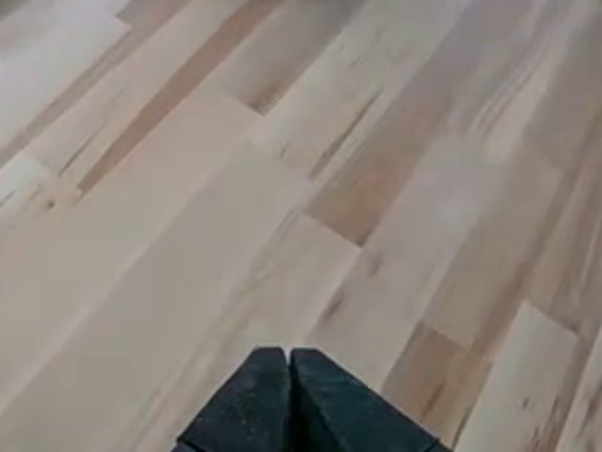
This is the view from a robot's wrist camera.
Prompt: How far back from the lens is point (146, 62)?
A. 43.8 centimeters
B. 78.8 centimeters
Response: A

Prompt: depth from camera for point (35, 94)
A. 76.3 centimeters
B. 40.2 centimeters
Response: B

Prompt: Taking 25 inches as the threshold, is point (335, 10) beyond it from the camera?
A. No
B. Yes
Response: A

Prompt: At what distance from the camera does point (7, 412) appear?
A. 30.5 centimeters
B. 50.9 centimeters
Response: A

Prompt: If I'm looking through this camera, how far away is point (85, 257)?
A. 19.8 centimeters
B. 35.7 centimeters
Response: B

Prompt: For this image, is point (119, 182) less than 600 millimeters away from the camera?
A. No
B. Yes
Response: B

